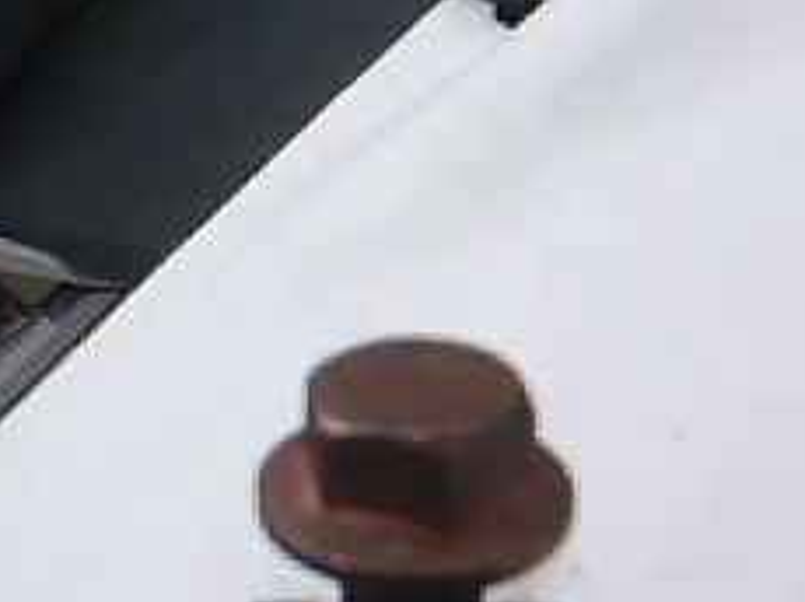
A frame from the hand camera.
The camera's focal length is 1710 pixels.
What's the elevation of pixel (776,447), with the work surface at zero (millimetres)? 0 mm
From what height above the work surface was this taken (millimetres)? 421 mm
